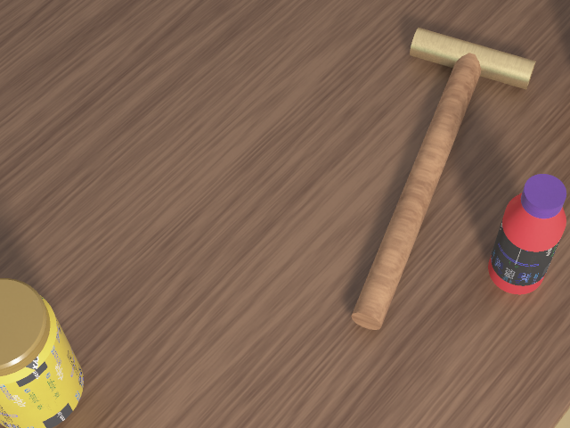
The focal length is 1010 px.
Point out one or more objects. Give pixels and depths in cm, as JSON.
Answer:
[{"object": "bottle", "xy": [529, 235], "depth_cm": 73.4}]

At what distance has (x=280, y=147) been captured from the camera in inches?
34.88

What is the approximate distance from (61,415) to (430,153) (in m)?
0.366

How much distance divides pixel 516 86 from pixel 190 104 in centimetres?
29.4

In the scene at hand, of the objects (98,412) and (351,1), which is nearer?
(98,412)

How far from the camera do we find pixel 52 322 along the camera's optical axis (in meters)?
0.688

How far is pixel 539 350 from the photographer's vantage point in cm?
78.1

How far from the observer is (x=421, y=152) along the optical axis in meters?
0.853

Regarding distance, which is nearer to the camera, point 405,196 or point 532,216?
point 532,216

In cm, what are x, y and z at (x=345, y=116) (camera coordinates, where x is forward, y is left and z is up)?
(90.2, -5.4, 8.7)

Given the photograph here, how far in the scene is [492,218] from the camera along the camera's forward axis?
0.844 meters

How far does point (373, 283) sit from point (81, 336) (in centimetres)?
23.4

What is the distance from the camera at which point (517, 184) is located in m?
0.861

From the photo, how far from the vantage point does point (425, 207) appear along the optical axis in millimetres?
829

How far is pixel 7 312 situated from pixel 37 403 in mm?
77

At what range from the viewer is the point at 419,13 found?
3.162 feet

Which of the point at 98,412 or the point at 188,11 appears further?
the point at 188,11

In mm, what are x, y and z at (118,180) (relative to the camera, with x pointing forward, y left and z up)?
(871, 144, 29)
